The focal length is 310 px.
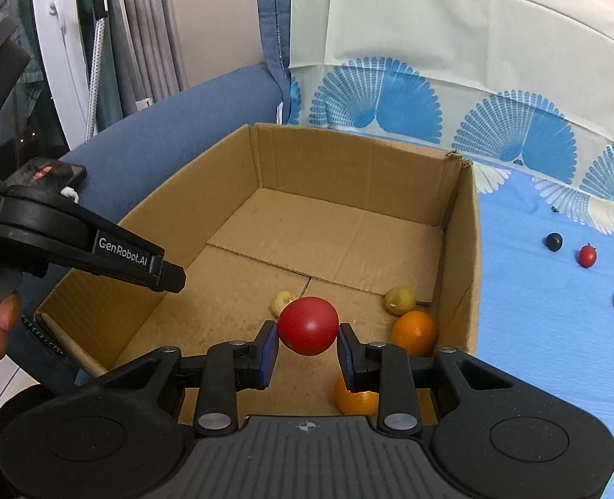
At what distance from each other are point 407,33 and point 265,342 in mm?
586

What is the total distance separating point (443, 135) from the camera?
1.746 feet

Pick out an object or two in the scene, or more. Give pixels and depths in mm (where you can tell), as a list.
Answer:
- dark plum (554,241): 346 mm
- blue cloth (565,354): 243 mm
- small red tomato (587,255)

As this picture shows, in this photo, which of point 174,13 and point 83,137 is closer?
point 174,13

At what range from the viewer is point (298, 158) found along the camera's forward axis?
39.2cm

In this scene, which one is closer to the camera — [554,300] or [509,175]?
[554,300]

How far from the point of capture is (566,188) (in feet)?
1.475

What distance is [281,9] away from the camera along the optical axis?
517mm

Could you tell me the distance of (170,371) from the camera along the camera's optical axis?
0.078 m

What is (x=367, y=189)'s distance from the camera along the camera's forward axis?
38.0 centimetres

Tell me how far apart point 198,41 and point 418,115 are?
729 millimetres

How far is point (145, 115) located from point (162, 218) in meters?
0.231

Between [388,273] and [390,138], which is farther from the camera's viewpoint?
[390,138]

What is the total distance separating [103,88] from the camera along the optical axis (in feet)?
2.025

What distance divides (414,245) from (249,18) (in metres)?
0.785

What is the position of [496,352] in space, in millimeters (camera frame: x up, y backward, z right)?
(-103, -266, 191)

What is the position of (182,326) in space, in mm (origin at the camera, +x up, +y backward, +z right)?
(-73, -280, -119)

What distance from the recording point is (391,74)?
1.668 ft
